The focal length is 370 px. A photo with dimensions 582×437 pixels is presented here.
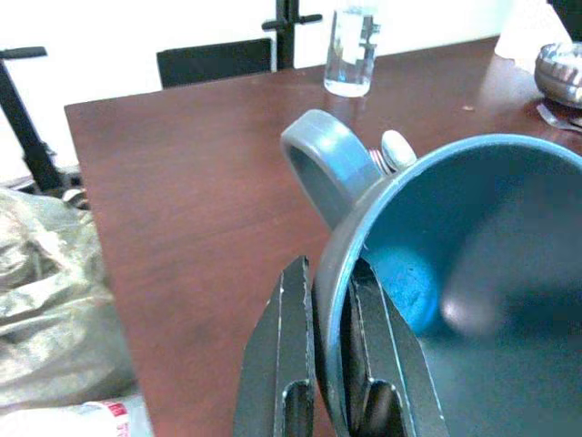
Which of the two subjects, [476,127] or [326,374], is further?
[476,127]

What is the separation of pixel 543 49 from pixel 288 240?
60.8cm

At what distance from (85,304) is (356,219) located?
2.196 ft

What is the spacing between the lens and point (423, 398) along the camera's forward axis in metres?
0.064

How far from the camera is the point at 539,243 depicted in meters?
0.121

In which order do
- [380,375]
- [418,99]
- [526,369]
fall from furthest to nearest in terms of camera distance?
[418,99]
[526,369]
[380,375]

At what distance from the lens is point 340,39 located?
0.535 metres

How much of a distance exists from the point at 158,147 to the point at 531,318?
1.344 ft

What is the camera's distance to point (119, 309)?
272mm

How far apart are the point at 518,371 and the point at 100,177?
399 mm

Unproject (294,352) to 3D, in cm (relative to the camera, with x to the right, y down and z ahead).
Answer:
(0.0, 2.6, 7.0)

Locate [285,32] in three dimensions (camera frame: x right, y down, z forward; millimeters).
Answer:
(-33, -621, 1248)

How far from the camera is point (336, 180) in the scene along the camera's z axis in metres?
0.105

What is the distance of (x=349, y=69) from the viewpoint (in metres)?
0.551

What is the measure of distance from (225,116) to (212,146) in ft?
0.252

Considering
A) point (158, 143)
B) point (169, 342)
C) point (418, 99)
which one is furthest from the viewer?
point (418, 99)

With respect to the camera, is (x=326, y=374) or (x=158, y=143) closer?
(x=326, y=374)

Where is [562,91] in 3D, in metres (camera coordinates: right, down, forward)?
(0.421, -0.198, 0.585)

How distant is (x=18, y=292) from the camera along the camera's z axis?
0.587 meters

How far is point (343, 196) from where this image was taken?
107mm

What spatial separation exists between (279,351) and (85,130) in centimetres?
48.9

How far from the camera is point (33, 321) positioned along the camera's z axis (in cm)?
57.5

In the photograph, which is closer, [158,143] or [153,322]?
[153,322]
